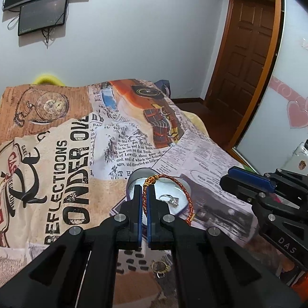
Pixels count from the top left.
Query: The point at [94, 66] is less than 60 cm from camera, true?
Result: nope
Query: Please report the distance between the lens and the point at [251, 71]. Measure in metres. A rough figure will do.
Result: 1.26 m
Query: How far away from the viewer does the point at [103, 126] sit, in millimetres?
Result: 302 mm
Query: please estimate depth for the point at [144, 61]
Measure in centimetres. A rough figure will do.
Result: 126 cm
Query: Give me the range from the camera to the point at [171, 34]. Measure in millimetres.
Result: 1159 mm
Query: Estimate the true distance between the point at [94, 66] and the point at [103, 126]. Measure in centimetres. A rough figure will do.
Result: 111 cm
